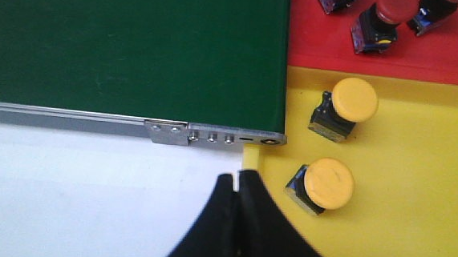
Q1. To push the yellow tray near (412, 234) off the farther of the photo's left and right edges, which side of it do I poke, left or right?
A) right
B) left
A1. A) right

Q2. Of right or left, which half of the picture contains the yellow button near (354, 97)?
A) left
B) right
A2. B) right

